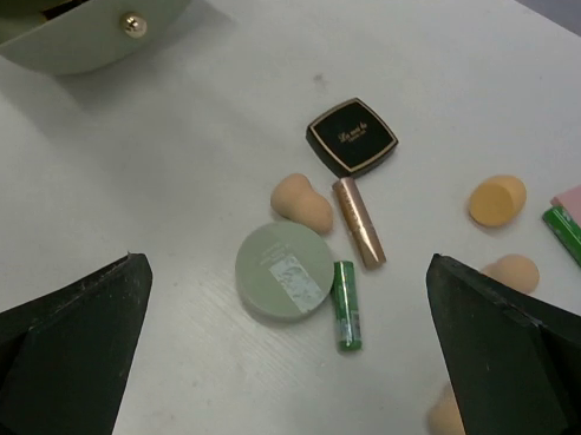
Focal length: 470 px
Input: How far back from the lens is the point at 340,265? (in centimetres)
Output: about 37.1 cm
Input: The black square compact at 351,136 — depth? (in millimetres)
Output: about 419 mm
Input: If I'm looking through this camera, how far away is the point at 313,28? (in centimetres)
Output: about 49.3 cm
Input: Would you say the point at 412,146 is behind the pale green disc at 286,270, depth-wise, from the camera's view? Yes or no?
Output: yes
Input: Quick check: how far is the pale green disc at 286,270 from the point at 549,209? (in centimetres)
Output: about 24.8 cm
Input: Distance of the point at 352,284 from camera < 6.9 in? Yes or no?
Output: no
